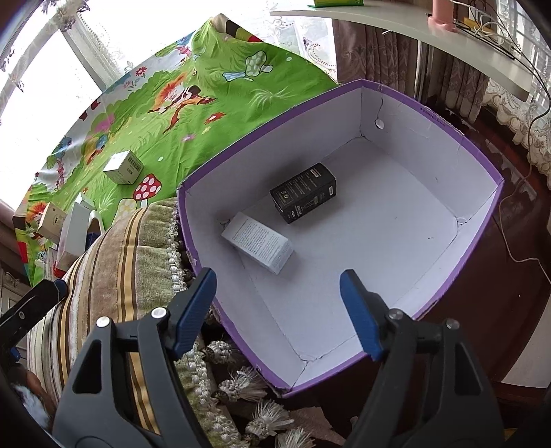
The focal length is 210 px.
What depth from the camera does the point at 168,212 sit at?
0.204 m

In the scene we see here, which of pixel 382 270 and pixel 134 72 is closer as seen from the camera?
pixel 382 270

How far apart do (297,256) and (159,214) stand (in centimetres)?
17.3

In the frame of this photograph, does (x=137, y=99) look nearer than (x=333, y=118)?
No

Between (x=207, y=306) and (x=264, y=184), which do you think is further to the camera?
(x=264, y=184)

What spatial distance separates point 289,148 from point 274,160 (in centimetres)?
2.6

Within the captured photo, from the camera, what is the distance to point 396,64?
733mm

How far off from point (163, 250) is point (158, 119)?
1.202 ft

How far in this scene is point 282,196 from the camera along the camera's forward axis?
0.274 m

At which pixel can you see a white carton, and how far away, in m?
[258, 246], 0.250 m

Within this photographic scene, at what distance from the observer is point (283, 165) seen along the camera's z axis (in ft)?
0.974

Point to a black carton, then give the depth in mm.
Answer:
(303,196), 266 mm

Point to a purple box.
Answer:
(480, 162)

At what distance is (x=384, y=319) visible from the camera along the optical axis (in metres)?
0.069

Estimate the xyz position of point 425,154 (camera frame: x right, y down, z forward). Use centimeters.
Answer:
(20.5, -8.3, 23.8)

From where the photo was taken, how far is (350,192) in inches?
11.62

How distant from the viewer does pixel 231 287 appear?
0.674ft

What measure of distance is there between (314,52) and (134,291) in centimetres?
103.8

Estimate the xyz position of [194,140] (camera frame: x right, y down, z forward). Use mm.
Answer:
(-122, -107, 278)

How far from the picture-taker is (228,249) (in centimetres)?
27.1
